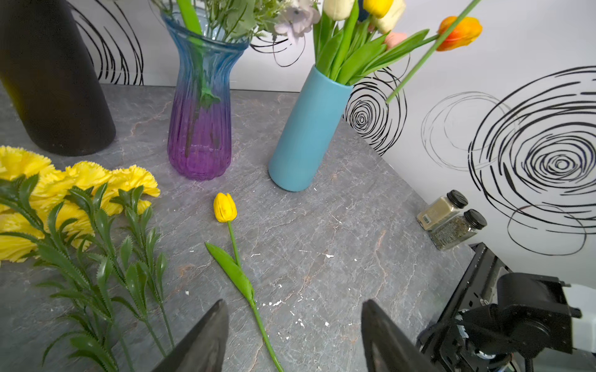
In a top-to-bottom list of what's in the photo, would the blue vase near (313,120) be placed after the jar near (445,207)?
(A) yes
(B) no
(B) no

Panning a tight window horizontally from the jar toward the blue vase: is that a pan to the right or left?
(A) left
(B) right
(A) left

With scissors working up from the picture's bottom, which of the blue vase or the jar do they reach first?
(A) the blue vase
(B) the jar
(B) the jar

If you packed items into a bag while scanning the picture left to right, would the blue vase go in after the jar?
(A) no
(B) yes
(A) no

